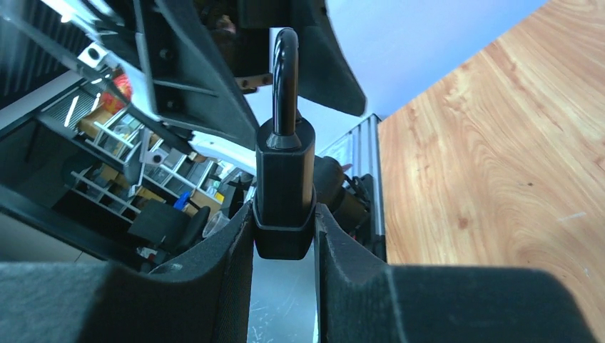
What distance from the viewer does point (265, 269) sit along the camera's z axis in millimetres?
688

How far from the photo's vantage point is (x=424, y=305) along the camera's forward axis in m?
0.031

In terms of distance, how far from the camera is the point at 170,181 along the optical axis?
4.359 metres

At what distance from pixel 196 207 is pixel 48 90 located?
2.451 meters

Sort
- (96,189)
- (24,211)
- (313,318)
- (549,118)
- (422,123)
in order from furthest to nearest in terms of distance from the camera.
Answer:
(96,189) > (24,211) > (422,123) > (313,318) > (549,118)

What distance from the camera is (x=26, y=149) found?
12.266 ft

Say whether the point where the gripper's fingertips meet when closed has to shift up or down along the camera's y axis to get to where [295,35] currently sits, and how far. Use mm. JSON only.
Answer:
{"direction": "up", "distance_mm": 67}

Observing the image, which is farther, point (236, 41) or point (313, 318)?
point (313, 318)

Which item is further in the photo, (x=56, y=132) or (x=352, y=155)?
(x=56, y=132)

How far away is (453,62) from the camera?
2.014ft

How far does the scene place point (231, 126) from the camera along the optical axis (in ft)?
0.540

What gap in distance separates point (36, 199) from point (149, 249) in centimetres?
151.2

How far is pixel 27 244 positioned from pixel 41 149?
1292mm

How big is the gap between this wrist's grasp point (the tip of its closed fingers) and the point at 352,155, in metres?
0.564

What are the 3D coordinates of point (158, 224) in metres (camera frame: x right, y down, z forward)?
(-1.546, 0.595, 3.355)

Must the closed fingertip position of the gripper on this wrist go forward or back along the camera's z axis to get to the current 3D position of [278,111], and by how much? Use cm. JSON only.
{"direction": "back", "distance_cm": 4.0}

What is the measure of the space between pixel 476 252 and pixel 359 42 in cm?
46.8

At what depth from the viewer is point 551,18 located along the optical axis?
46.8 cm

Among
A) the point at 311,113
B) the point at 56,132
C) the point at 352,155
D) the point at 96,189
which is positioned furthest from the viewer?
the point at 96,189

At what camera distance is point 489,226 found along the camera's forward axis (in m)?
0.347

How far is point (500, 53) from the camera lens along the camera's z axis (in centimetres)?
51.2

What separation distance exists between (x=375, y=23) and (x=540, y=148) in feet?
1.268

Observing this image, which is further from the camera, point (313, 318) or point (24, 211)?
point (24, 211)

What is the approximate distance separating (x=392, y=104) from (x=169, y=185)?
13.824ft

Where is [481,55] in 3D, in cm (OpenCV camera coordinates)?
(32.9, -20.7, 55.1)

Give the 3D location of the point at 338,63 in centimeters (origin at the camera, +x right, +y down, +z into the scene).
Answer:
(2.6, -7.2, 20.9)

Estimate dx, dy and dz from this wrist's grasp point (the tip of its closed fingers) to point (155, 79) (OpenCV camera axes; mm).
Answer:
(-77, -71, 27)
